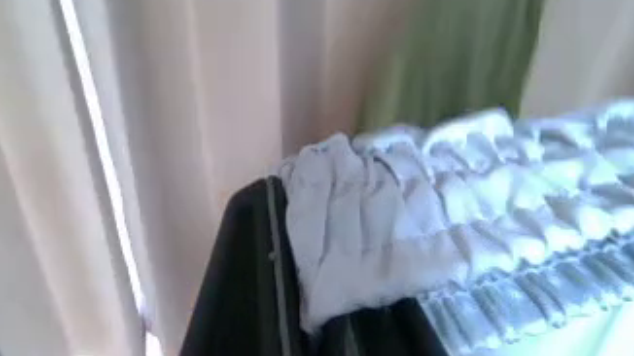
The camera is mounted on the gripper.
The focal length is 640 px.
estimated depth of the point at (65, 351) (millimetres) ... 803
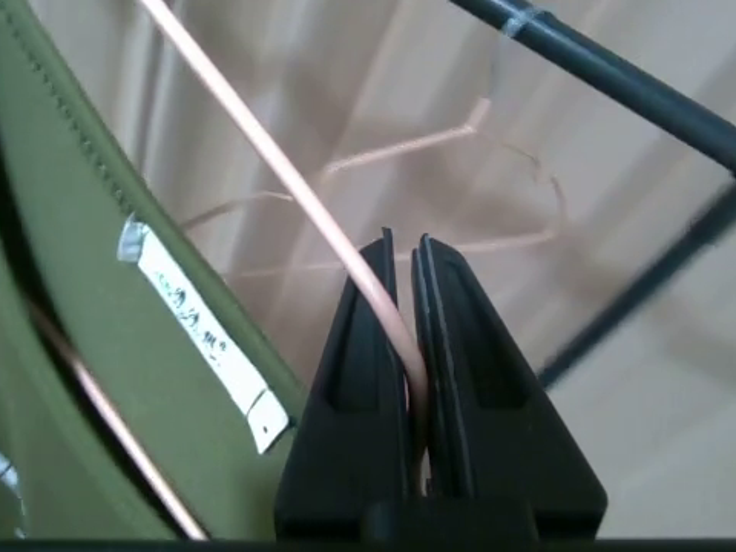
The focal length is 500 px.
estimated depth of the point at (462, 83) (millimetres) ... 529
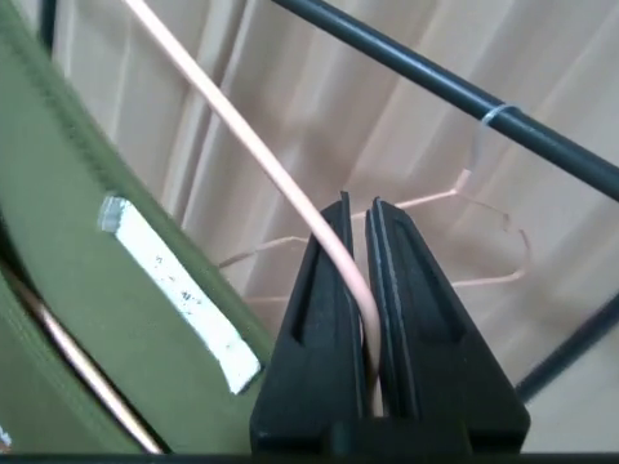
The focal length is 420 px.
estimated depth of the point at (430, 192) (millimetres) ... 594
